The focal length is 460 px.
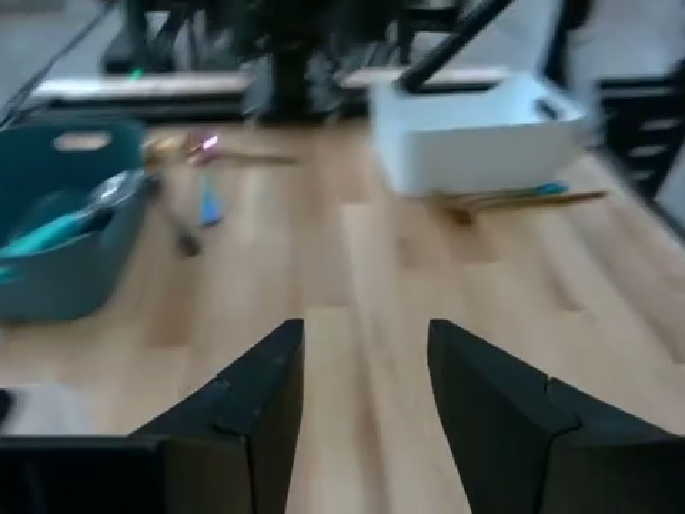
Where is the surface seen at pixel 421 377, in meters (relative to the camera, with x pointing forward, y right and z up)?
(0.326, 0.056, -0.085)

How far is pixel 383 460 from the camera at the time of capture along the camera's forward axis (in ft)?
0.919

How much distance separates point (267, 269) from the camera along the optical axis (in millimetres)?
410

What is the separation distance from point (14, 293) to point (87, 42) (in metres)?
3.905

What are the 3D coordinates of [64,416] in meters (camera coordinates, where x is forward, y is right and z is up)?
(0.296, -0.183, -0.105)

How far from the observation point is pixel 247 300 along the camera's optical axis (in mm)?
380

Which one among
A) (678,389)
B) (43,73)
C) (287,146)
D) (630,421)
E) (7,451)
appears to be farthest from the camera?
(43,73)

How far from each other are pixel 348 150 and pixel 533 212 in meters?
0.228

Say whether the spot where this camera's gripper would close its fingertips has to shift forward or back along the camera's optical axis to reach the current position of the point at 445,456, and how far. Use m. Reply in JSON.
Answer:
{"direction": "forward", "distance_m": 0.173}

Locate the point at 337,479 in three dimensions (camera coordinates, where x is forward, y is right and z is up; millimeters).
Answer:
(271, -3, -131)

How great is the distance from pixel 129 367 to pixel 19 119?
0.470m

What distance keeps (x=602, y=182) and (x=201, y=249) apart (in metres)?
0.443

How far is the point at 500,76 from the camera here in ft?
2.117

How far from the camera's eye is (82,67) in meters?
3.047

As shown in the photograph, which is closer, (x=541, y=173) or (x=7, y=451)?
(x=7, y=451)

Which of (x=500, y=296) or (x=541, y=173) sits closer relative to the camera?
(x=500, y=296)

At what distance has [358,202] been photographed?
49.2 centimetres

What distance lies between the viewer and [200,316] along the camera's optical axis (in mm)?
366

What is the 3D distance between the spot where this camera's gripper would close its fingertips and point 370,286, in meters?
0.286

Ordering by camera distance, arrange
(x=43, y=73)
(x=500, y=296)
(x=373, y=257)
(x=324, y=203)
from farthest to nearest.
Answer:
(x=43, y=73) → (x=324, y=203) → (x=373, y=257) → (x=500, y=296)

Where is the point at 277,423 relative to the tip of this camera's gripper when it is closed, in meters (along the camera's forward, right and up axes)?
(-0.039, -0.017, -0.006)

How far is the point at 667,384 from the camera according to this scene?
324 mm

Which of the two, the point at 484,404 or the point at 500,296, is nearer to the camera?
the point at 484,404

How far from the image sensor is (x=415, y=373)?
32.9cm

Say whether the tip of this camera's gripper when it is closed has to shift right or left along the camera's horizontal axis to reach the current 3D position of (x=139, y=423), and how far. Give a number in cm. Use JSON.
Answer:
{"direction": "left", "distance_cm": 13.9}

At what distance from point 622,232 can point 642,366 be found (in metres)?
0.170

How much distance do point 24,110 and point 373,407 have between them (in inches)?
24.90
